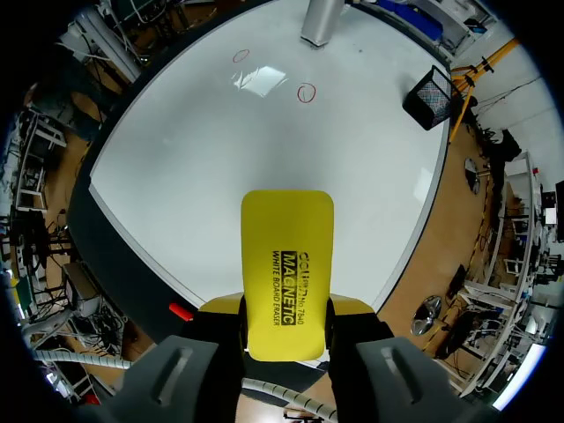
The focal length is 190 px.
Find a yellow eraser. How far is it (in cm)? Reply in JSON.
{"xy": [286, 225], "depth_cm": 9.2}
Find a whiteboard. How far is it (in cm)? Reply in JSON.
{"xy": [253, 109], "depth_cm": 23.9}
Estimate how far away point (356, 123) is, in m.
0.25
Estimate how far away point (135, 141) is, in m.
0.23
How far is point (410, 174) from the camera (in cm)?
24.8
